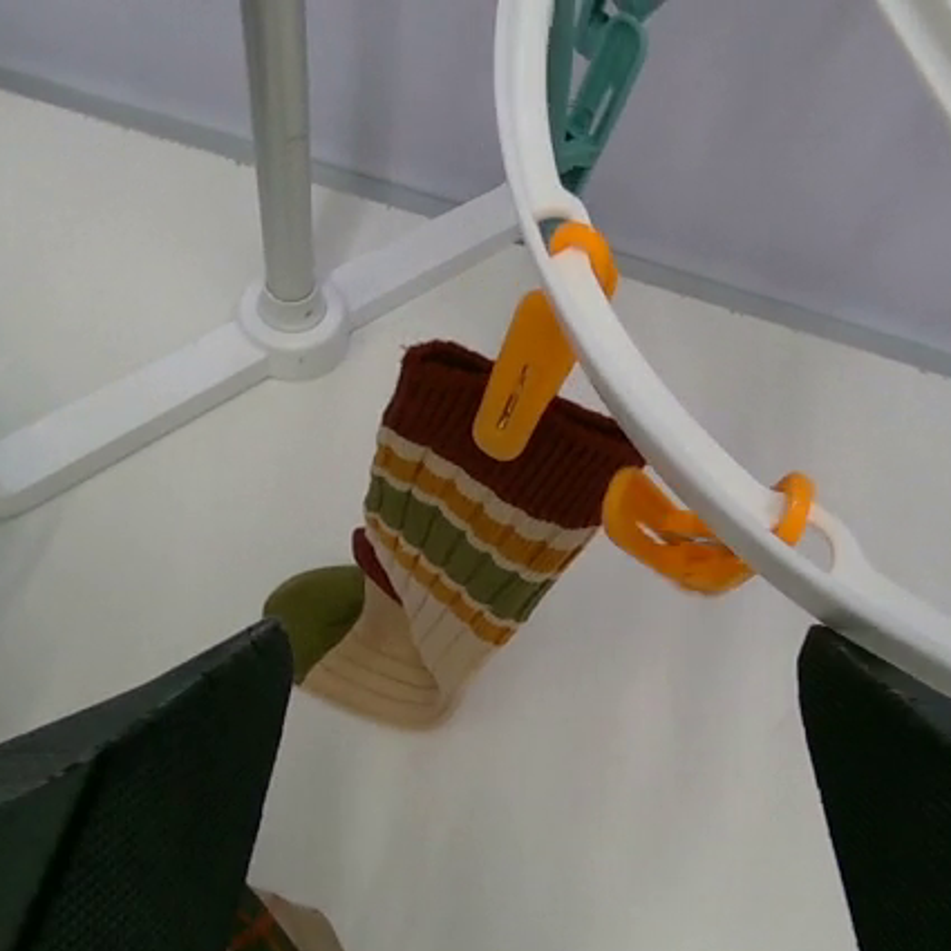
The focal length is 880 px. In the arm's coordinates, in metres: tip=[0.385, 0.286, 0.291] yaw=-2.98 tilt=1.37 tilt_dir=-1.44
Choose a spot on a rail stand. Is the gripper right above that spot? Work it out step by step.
Rail stand: at (289, 157)
Spot straight below the gripper: (455, 866)
Offset right in the image ≈ -0.093 m
Offset up in the image ≈ 0.261 m
Image right, in the arm's axes = (cos(yaw), sin(yaw)) = (cos(-2.98), sin(-2.98)) = (-0.987, -0.161)
Image up, in the arm's axes = (-sin(yaw), cos(yaw)) = (0.161, -0.987)
Move = offset right * image right + offset up * image up = -0.093 * (-0.987, -0.161) + 0.261 * (0.161, -0.987) = (0.134, -0.243) m
Goal = tip + move = (0.385, 0.286) + (0.134, -0.243) = (0.519, 0.043) m
Length of the move = sqrt(0.134^2 + (-0.243)^2) = 0.277 m
Lined up (within 0.02 m)? 0.277 >= 0.02, so no
